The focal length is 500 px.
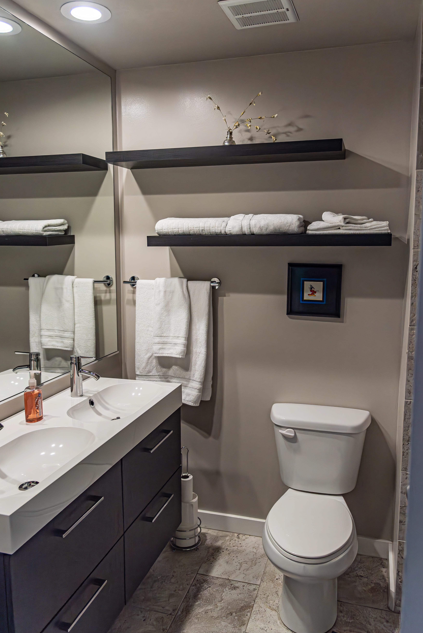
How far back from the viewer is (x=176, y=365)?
257cm

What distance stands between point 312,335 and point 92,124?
1460mm

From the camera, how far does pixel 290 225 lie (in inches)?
84.7

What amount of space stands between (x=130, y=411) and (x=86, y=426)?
1.37ft

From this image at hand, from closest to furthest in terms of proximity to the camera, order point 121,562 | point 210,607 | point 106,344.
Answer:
1. point 121,562
2. point 210,607
3. point 106,344

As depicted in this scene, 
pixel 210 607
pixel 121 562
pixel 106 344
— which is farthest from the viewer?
pixel 106 344

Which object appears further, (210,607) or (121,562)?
(210,607)

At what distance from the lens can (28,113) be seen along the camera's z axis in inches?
80.0

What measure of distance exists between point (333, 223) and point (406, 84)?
68cm

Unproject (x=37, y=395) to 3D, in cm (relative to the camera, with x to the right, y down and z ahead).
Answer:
(-64, 29, 183)

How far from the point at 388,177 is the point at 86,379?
1.68m

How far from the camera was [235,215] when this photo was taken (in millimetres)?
2287

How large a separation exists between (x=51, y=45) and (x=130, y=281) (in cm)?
111

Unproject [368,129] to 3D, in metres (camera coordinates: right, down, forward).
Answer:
(0.69, -0.83, 2.21)

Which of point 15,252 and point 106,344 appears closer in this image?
point 15,252

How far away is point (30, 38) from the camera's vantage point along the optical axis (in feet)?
6.58

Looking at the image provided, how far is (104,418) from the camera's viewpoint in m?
2.14

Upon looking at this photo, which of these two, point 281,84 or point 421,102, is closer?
point 421,102

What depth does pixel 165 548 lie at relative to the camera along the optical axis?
99.5 inches

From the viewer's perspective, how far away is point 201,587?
2227 mm

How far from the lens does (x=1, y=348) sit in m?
1.88

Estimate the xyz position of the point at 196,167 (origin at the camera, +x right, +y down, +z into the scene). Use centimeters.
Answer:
(-8, -73, 247)

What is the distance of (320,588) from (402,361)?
998 mm
